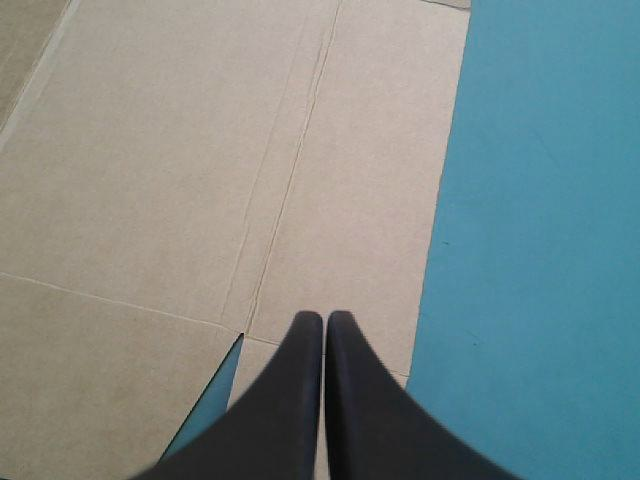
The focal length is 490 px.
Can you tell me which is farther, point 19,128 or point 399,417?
point 19,128

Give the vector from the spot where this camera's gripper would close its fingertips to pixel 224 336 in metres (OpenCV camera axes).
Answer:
(-0.056, 0.037, 0.166)

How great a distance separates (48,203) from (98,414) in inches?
5.10

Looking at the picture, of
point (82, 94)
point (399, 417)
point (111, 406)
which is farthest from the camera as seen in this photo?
point (82, 94)

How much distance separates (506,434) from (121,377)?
0.219 m

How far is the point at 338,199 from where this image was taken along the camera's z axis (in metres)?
0.323

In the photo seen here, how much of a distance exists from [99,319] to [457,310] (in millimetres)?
212

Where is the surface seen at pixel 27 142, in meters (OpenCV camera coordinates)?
(-0.186, -0.047, 0.318)

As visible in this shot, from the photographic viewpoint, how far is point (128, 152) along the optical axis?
32.1 centimetres

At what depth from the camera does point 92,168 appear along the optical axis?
0.316 meters

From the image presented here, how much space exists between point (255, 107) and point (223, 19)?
7.7 cm

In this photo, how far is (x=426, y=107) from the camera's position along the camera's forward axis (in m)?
0.352

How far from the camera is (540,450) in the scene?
281 millimetres

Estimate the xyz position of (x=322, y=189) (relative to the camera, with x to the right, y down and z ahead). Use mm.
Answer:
(2, -18, 324)

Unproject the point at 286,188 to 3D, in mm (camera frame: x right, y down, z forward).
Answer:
(-21, -19, 323)

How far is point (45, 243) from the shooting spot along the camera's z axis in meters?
0.297

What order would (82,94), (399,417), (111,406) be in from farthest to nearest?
(82,94) > (111,406) > (399,417)

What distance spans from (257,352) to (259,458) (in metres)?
0.230

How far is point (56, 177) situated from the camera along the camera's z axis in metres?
0.312

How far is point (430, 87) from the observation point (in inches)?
14.08

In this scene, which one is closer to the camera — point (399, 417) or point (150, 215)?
point (399, 417)

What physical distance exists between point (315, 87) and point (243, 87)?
50mm

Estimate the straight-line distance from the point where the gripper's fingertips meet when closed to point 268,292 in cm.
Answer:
18.0

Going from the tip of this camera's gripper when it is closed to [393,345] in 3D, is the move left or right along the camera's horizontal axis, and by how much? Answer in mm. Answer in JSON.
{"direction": "right", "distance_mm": 43}

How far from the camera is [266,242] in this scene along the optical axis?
1.014 ft

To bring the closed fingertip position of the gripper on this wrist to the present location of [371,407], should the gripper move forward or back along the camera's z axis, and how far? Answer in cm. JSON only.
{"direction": "back", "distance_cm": 4.4}
